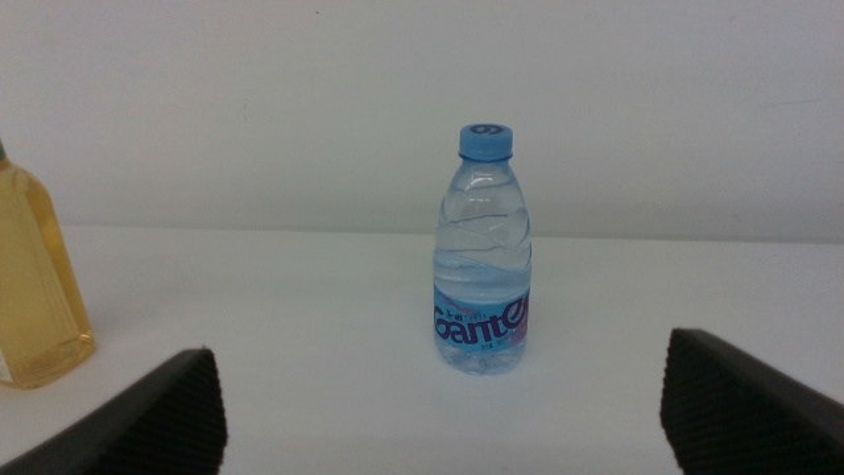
Prompt: State the distance between the gripper fingertips and the bottle at (x=482, y=252).
Response: 23.4 centimeters

